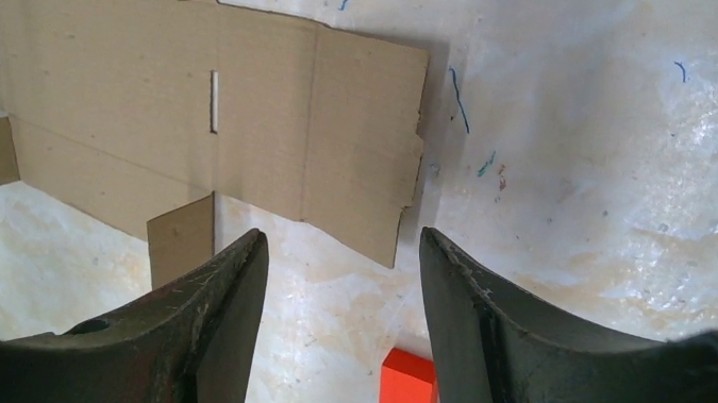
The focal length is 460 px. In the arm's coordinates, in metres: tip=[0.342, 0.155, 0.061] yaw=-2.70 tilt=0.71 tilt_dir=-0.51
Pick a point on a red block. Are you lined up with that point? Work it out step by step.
Red block: at (406, 372)
Where the gripper would land if it went straight down: (382, 204)
Offset right in the picture ≈ 0.011 m
Offset up in the picture ≈ -0.080 m
Picture right, in the arm's axes = (cos(yaw), sin(yaw)) = (cos(-2.70), sin(-2.70)) = (-0.904, -0.427)
Picture up, in the arm's axes = (-sin(yaw), cos(yaw)) = (0.427, -0.904)
Move = offset right × picture right + offset up × picture up = 0.011 × (-0.904, -0.427) + (-0.080) × (0.427, -0.904) = (-0.044, 0.068) m
Target = tip + move = (0.342, 0.155) + (-0.044, 0.068) = (0.298, 0.223) m
Distance to move = √((-0.044)² + 0.068²) = 0.081 m
Lined up (within 0.02 m)? 0.081 ≥ 0.02, so no
